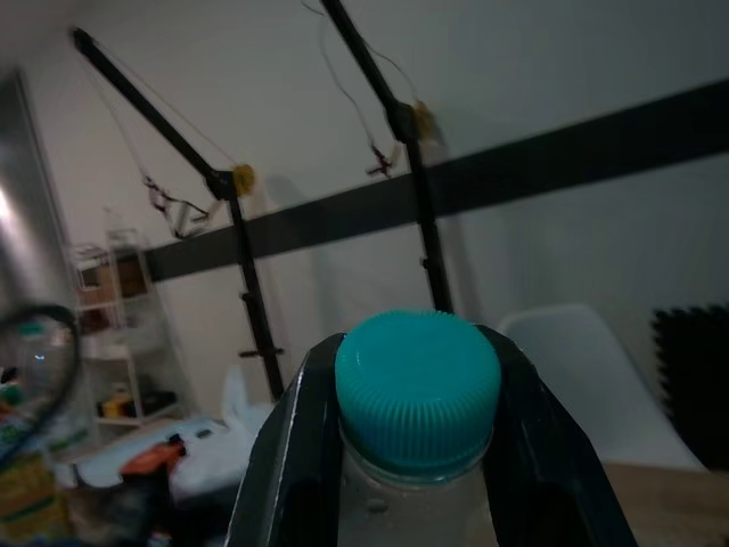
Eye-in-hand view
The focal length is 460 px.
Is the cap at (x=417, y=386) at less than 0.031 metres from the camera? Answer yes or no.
No.
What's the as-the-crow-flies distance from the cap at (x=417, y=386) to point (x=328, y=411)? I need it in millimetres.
15 millimetres.
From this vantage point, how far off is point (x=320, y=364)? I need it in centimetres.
8.6 centimetres.
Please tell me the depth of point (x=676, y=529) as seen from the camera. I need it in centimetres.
42.0 centimetres.
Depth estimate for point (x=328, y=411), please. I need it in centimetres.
7.7 centimetres.
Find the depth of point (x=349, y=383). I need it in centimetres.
7.1 centimetres.
